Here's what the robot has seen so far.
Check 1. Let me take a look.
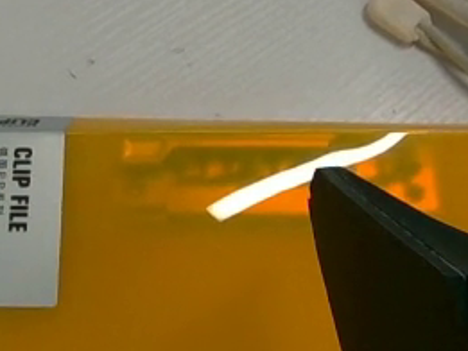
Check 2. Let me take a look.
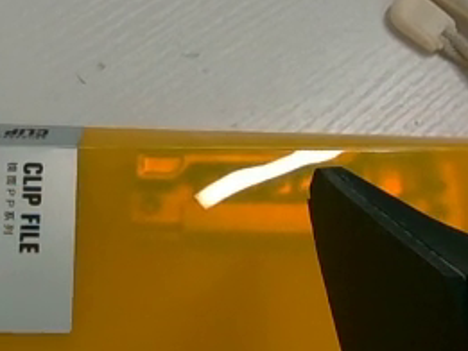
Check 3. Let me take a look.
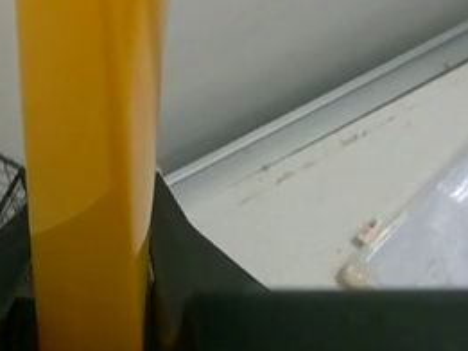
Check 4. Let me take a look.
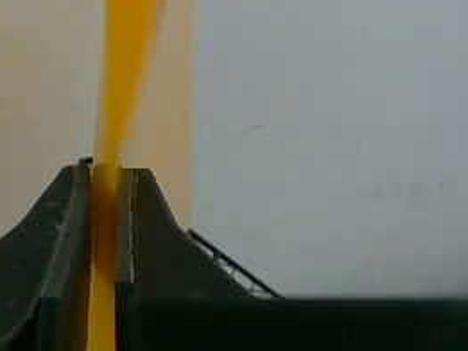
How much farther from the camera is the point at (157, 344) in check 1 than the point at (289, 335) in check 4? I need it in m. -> 0.166 meters
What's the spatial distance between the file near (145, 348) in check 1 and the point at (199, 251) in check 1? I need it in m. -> 0.031 meters
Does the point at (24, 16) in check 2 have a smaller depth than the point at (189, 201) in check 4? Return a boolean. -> True
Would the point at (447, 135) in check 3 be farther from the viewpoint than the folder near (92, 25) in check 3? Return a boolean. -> True
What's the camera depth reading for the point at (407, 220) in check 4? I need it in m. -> 0.722 meters
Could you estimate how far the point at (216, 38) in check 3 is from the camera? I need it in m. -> 0.583 meters
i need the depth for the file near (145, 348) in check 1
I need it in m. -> 0.200 meters
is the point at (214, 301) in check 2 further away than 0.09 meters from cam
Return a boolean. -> True
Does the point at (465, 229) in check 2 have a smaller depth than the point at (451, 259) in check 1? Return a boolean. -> False
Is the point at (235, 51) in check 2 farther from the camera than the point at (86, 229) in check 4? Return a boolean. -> True
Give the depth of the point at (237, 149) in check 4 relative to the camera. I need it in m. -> 0.547 meters
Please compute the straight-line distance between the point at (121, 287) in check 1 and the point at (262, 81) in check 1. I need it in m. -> 0.084 meters
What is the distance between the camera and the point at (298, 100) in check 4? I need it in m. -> 0.560 meters
